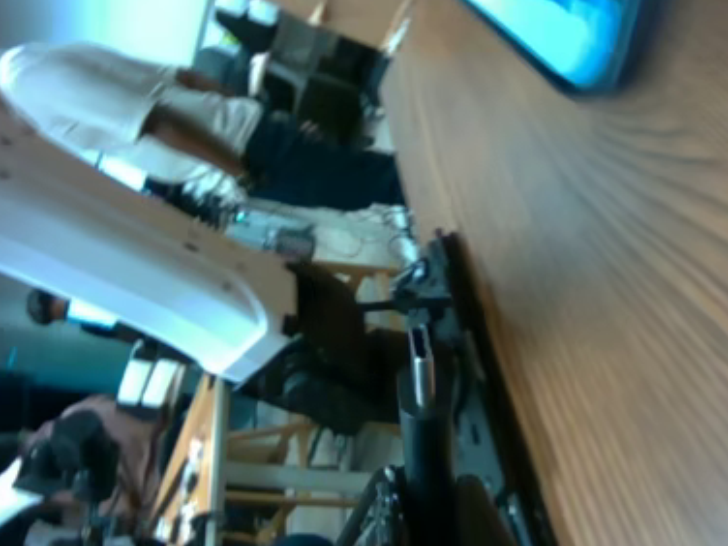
How far off is point column 668, row 345 from whoever took this picture? Answer in a sentence.
=> The depth of point column 668, row 345 is 11.3 inches.
the camera and point column 374, row 374 less than 25 inches apart?
=> Yes.
How far apart, point to point, are point column 192, row 428 and point column 374, row 374? Answer in a sentence.
=> The vector from point column 192, row 428 to point column 374, row 374 has a length of 58.8 inches.
